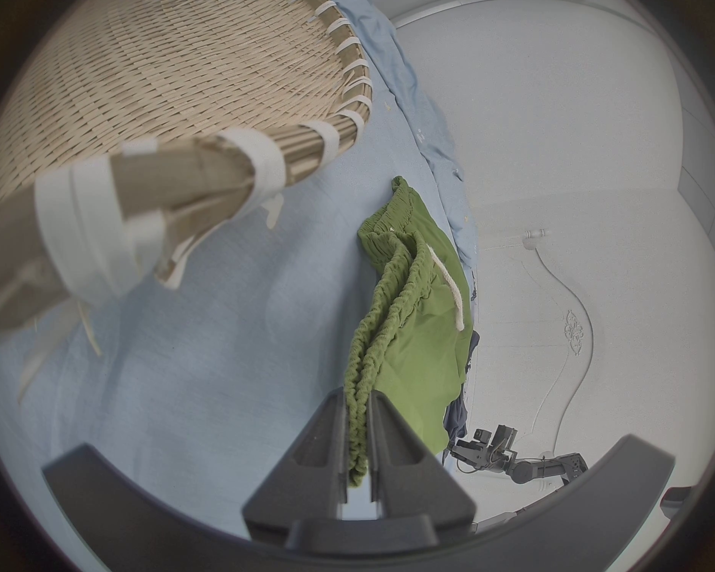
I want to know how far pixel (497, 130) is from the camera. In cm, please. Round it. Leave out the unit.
99

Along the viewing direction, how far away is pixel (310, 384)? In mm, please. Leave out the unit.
124

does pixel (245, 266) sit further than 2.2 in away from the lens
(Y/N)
Y.

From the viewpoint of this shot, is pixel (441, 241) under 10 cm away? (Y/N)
N.

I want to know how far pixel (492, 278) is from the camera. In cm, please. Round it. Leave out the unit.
105

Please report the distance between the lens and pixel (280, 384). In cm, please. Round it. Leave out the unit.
11

